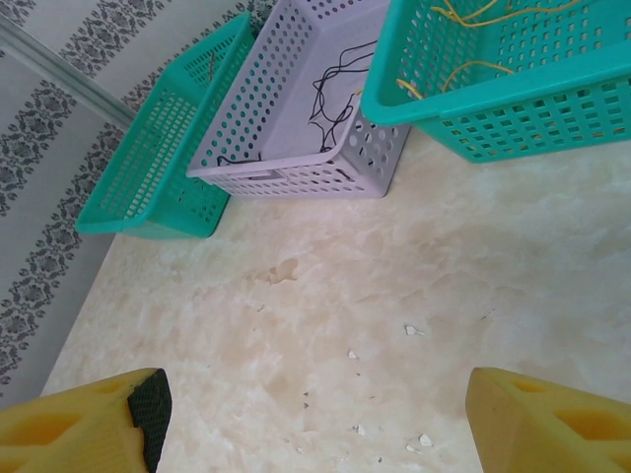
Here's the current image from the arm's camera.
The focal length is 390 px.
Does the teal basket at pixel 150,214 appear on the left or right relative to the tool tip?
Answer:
Left.
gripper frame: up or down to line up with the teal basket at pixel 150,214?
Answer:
Down.
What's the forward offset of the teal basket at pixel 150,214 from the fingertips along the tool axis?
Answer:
0.332 m.
